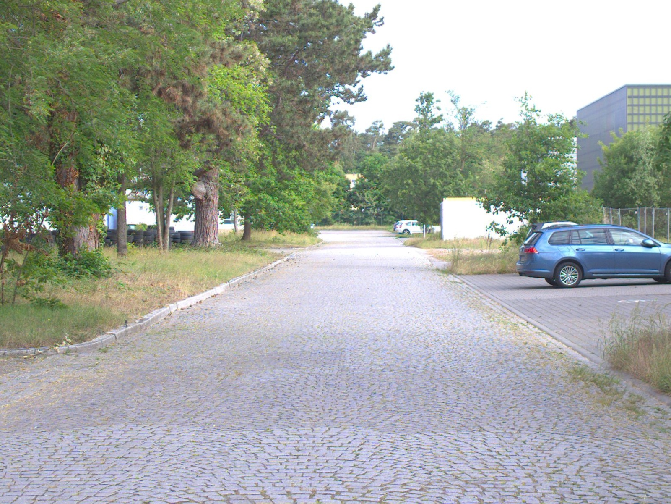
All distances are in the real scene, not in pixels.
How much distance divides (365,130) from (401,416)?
5218cm

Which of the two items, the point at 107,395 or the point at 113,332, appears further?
the point at 113,332

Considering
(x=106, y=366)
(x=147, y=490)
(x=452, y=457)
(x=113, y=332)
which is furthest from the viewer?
(x=113, y=332)

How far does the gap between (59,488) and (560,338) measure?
13.4 meters

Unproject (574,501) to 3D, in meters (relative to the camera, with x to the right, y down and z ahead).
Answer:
(1.34, 1.39, 8.10)

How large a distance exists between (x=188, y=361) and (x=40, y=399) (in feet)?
10.6

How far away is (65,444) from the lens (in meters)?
10.0

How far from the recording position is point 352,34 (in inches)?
1933

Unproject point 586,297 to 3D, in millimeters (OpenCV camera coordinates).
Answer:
(5328, 967, 30659)

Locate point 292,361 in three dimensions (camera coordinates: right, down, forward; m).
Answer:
(-0.48, 1.21, 15.95)

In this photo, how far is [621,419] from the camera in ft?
38.2

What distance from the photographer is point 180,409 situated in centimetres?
1200

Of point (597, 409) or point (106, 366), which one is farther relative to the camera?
point (106, 366)

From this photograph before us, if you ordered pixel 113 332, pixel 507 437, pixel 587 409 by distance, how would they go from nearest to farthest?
pixel 507 437 → pixel 587 409 → pixel 113 332

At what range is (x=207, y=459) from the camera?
9.21m

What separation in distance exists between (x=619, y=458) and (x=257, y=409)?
3359 mm

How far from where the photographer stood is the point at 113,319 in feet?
66.1

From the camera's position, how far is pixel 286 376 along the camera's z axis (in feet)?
47.5

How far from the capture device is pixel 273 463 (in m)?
9.11

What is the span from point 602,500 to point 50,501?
10.2ft

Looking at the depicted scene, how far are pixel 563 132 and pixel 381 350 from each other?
2888 cm

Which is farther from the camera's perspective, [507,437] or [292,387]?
[292,387]

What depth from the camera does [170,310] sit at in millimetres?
24359
